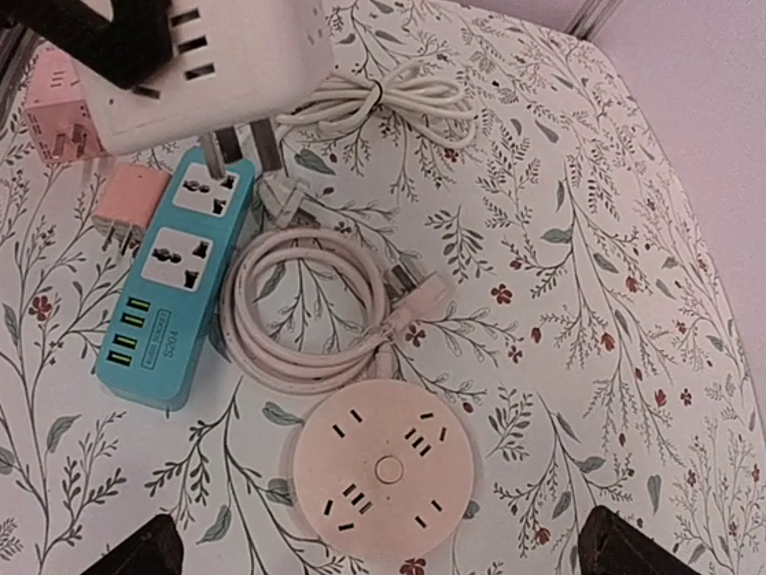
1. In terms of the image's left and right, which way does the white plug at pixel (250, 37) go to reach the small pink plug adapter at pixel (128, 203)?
left
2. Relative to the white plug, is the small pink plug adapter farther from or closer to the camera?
farther
